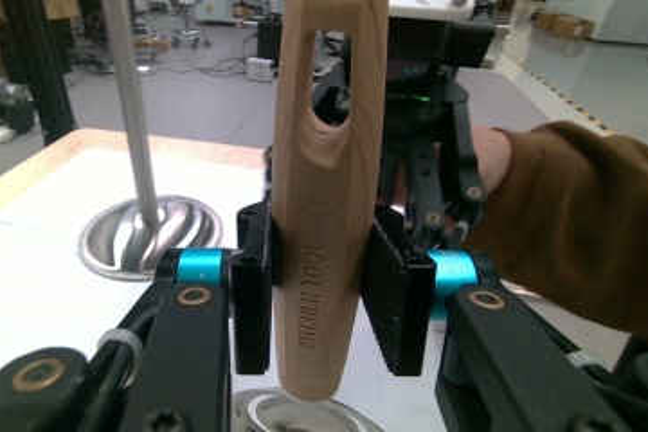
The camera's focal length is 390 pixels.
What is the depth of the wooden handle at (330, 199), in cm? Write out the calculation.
Physical size: about 2.3 cm
Endpoints: (272, 195), (373, 202)
Size in pixels = sqrt((373 - 272)^2 + (202 - 195)^2) = 101 px
Distance from the camera = focal length * physical size / size in pixels = 390 * 2.3 / 101 = 8.9 cm
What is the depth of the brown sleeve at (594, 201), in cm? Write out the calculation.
Physical size: about 11.8 cm
Endpoints: (559, 303), (617, 136)
Size in pixels = sqrt((617 - 559)^2 + (303 - 136)^2) = 177 px
Distance from the camera = focal length * physical size / size in pixels = 390 * 11.8 / 177 = 26.0 cm
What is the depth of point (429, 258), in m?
0.077
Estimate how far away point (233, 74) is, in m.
3.045
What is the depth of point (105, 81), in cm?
277.9
